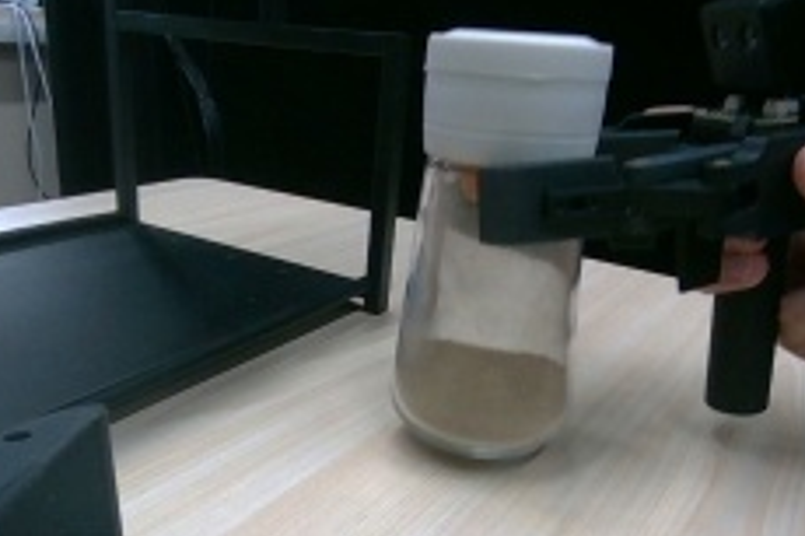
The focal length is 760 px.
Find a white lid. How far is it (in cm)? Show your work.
Location: (516, 85)
Edge pixels: (425, 96), (603, 96)
Span in pixels = 603 - 425 = 178 px
Physical span ~ 5.1 cm
Distance from the camera = focal length * physical span / span in pixels = 760 * 5.1 / 178 = 21.8 cm
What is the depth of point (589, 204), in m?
0.228
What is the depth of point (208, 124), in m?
1.322
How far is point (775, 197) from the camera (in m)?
0.246
